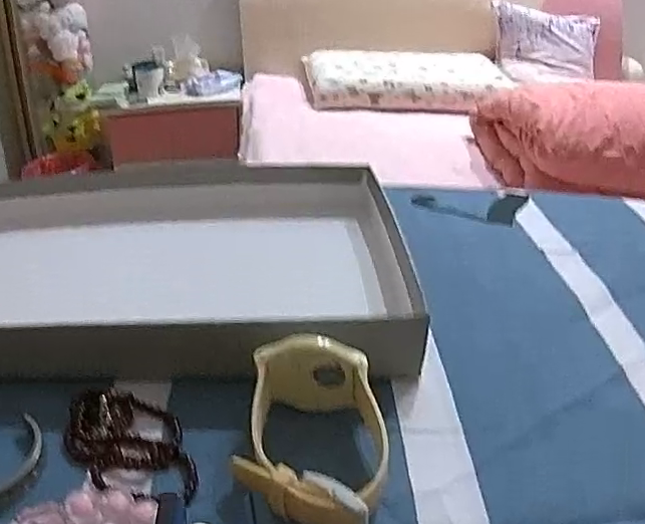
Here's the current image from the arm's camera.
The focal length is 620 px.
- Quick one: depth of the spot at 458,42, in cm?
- 218.9 centimetres
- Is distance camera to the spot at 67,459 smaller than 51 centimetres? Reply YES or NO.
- YES
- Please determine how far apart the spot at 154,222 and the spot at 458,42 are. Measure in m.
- 2.029 metres
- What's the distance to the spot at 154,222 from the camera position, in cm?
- 43.8 centimetres
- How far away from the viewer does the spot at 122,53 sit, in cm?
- 218.4 centimetres
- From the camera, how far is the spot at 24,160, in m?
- 2.250 metres
